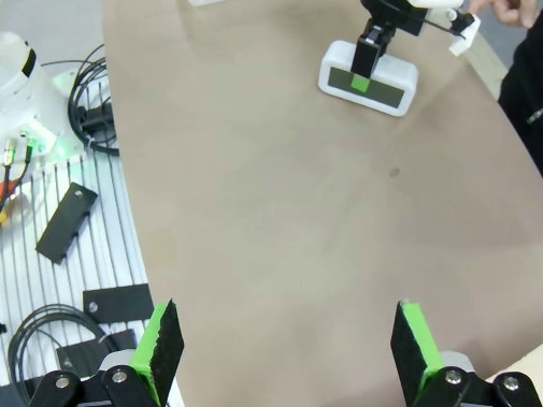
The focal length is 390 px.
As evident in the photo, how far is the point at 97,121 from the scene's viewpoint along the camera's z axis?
70.9 centimetres

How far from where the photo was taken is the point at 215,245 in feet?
1.60

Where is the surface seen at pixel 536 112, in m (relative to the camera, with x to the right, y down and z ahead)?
(0.483, -0.165, 0.583)

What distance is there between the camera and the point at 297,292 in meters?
0.46

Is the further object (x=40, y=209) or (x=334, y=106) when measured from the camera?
(x=40, y=209)

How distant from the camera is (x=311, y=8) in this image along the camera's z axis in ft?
2.10

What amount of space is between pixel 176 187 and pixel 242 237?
0.12 m

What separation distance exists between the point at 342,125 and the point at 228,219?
0.21 metres

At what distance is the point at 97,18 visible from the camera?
1852mm

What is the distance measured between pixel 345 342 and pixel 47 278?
0.53 m

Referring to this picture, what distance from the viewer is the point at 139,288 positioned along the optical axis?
0.60 meters

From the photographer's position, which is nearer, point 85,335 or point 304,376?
point 304,376

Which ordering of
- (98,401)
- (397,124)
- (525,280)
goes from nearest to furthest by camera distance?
(98,401), (525,280), (397,124)

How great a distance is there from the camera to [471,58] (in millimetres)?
1739

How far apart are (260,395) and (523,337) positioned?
1.158ft

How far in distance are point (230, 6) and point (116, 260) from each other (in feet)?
1.63

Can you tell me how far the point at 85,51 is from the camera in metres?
1.76

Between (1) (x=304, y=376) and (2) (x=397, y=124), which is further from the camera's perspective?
(2) (x=397, y=124)

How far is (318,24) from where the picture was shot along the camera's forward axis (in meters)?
0.62

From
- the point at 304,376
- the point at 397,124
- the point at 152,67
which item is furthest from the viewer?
the point at 152,67

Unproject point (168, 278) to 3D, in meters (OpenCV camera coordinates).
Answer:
(-0.129, 0.095, 0.473)

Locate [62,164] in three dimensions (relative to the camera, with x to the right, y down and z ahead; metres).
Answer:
(-0.417, -0.077, 0.702)

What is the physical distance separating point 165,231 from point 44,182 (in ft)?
1.24
